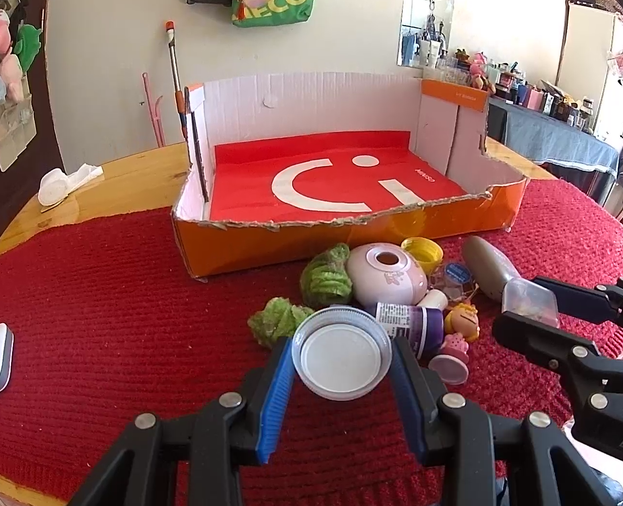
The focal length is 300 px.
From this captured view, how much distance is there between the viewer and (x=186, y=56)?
39.54 inches

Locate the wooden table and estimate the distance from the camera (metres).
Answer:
(114, 176), 0.381 metres

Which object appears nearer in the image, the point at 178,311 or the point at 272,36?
the point at 178,311

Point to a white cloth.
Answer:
(66, 181)

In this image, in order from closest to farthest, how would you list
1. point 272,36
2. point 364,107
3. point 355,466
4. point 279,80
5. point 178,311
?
point 355,466 < point 178,311 < point 279,80 < point 364,107 < point 272,36

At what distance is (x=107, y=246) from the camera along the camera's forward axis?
229 mm

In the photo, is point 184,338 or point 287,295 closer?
point 184,338

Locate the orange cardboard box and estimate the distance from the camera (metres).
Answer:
(322, 237), 0.177 metres

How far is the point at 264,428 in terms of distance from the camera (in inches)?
2.74

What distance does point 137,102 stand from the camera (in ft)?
3.48

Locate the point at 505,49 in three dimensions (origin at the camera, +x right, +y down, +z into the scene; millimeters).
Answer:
(1097, -1244, 1161)

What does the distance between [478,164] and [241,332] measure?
0.28 meters

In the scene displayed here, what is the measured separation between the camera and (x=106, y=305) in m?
0.17

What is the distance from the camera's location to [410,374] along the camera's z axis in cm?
8.6

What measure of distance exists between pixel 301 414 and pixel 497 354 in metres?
0.12

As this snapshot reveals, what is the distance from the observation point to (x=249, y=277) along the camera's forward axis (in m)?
0.19

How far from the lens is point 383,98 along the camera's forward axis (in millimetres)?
339

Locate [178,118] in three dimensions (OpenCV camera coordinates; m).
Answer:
(-0.610, -0.610, 1.149)

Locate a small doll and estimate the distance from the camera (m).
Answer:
[462, 321], 0.142 m

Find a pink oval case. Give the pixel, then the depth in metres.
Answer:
[385, 278], 0.159 metres

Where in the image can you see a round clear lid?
(341, 353)

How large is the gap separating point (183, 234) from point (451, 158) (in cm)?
29.8
